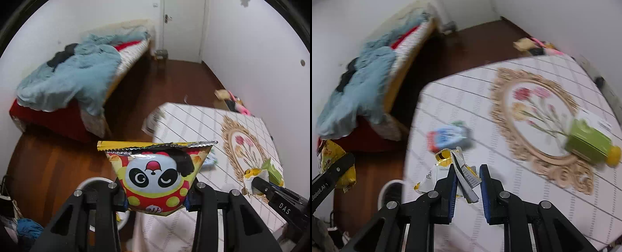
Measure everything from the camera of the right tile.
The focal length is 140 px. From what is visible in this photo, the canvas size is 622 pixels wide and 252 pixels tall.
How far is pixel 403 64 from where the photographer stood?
0.83 meters

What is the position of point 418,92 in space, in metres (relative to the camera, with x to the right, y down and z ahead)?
(-0.485, -0.343, 1.279)

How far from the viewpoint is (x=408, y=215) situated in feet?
0.19

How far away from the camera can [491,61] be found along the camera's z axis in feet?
3.79

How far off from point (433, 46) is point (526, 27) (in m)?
1.43

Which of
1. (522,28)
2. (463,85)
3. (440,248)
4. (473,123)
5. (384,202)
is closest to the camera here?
(440,248)

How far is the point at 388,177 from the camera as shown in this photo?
0.86 meters

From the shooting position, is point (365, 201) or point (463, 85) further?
point (365, 201)

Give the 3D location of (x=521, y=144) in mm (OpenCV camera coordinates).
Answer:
(106, 36, 250)

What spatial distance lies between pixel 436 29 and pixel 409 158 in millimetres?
2405

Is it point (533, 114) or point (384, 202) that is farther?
point (384, 202)

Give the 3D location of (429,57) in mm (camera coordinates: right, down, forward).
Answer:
(-520, -955, 1683)

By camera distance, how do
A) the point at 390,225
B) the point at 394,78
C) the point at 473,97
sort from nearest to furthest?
1. the point at 390,225
2. the point at 473,97
3. the point at 394,78

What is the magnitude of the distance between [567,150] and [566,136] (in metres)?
0.03

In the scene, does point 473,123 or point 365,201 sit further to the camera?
point 365,201

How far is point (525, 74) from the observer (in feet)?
1.12

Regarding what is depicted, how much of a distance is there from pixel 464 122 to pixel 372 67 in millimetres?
1027

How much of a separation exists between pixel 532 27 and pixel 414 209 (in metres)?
1.54

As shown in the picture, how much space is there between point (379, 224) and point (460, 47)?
72.30 inches

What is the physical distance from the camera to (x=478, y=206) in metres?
0.22

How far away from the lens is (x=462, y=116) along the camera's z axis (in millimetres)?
337

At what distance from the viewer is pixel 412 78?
150.5 centimetres

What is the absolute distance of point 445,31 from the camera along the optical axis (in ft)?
4.92
